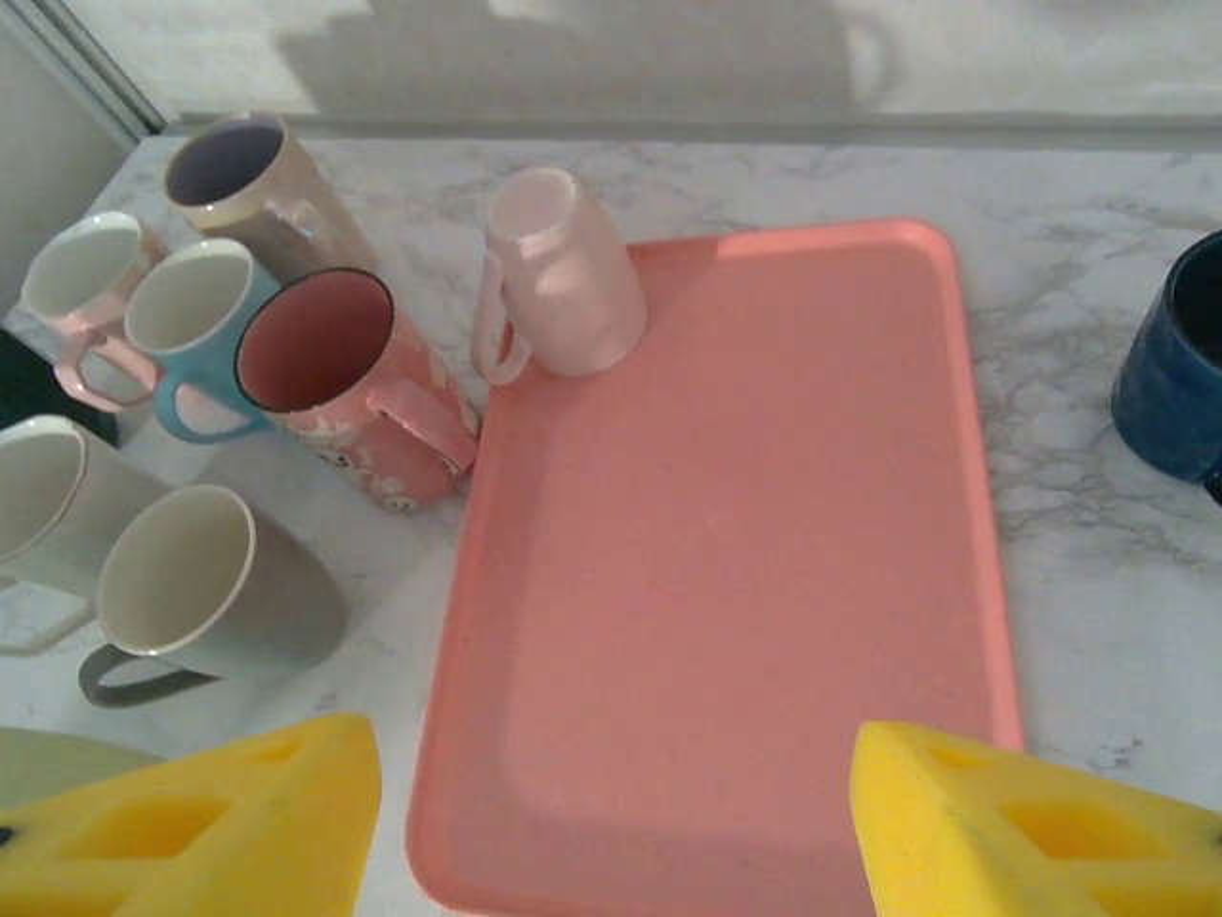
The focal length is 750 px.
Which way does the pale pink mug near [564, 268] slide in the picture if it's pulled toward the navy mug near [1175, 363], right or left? Right.
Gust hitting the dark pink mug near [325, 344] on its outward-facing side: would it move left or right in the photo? Right.
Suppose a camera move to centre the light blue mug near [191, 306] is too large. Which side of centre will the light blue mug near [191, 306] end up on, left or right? Right.
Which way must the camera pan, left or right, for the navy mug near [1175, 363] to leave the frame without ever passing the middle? Left.
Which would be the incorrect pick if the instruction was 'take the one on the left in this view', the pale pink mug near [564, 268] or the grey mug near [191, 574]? The pale pink mug.
